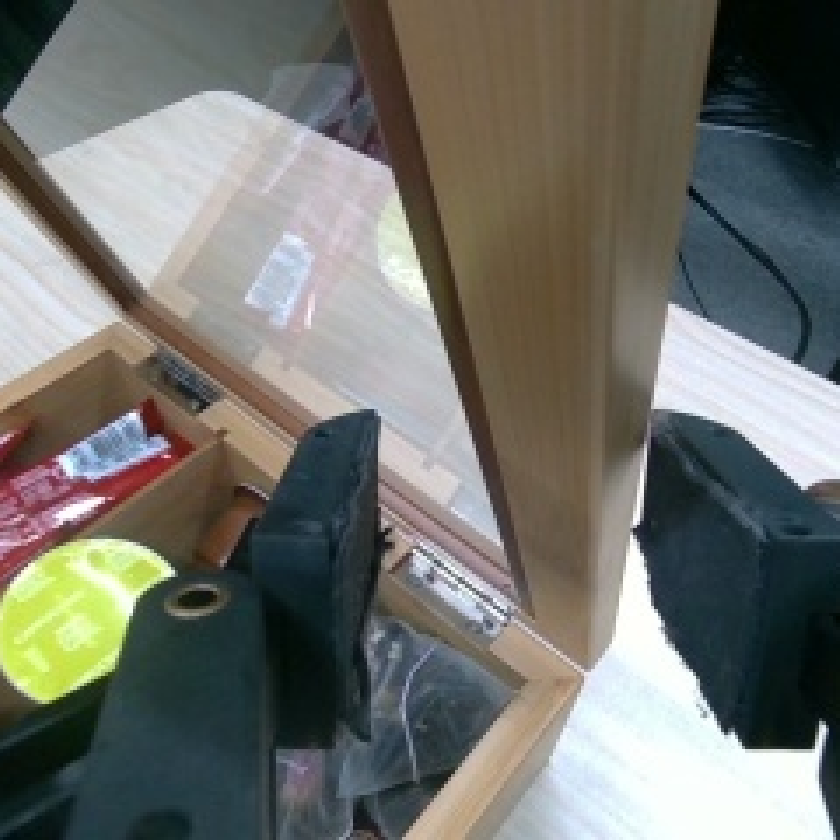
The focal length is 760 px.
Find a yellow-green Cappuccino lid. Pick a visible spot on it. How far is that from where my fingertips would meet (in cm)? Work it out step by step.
Where the fingertips would meet: pixel (506, 463), depth ≈ 11.2 cm
Yellow-green Cappuccino lid: pixel (68, 600), depth ≈ 22.7 cm
Forward = object depth − fingertip depth = 22.7 − 11.2 = 11.5 cm
Right of the fingertips ≈ -12.2 cm
Down from the fingertips ≈ 4.8 cm
Total distance = √(forward² + right² + down²) = √(11.5² + (-12.2)² + 4.8²) = 17.4 cm
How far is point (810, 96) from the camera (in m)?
1.609
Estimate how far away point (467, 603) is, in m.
0.233
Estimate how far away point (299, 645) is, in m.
0.070
